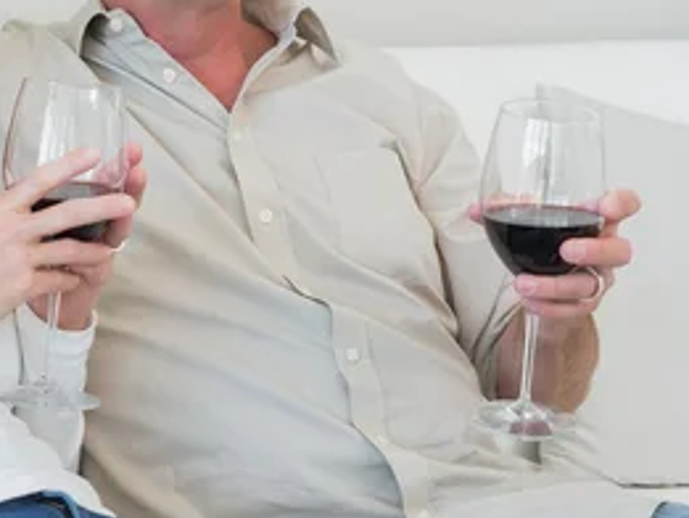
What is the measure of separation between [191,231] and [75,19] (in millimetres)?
317

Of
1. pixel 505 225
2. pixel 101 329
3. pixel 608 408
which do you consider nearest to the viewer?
pixel 505 225

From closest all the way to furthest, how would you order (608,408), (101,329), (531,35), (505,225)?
(505,225)
(101,329)
(608,408)
(531,35)

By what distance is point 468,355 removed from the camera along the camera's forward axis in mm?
2340

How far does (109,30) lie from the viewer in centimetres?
229

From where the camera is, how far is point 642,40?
3.11 m

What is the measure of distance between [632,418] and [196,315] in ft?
2.18

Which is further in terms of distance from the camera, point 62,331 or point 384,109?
point 384,109

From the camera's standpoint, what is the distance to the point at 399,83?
2416mm

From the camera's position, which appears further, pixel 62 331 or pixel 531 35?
pixel 531 35

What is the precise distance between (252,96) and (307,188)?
13 centimetres

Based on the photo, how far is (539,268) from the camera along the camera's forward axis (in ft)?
6.01

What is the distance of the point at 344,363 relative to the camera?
2.14 metres

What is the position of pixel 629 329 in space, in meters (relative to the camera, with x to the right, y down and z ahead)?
(0.37, 0.09, 2.57)

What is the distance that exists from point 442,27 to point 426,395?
117 cm

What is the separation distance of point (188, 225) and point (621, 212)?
0.53 meters

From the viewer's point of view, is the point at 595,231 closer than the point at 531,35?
Yes

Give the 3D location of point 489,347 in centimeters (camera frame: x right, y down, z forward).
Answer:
(17, 10, 231)

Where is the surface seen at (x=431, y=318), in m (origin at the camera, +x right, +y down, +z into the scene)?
(0.10, 0.07, 2.25)

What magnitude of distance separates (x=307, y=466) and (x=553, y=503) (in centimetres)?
26

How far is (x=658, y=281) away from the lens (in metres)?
2.60

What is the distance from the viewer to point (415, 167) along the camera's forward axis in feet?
7.76

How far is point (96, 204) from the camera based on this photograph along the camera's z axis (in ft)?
5.49
